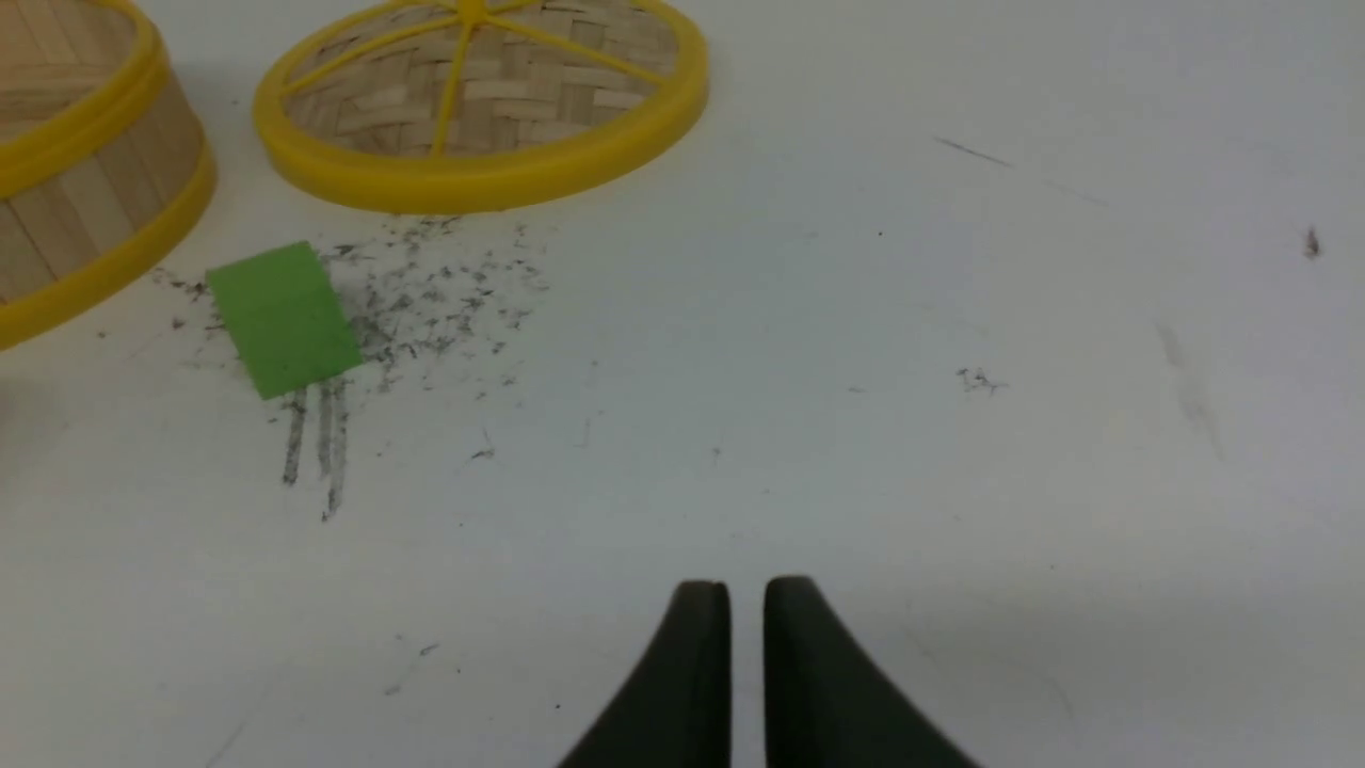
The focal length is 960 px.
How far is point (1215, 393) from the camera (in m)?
0.273
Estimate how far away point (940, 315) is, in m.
0.305
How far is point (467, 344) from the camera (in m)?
0.309
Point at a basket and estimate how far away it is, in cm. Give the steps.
Location: (448, 108)
Endpoints: (255, 107), (703, 107)
Size in pixels = 703 − 255 = 448 px
Actual size ≈ 18.1 cm
Distance from the camera = focal length × actual size ÷ size in pixels = 960 × 18.1 ÷ 448 = 38.8 cm
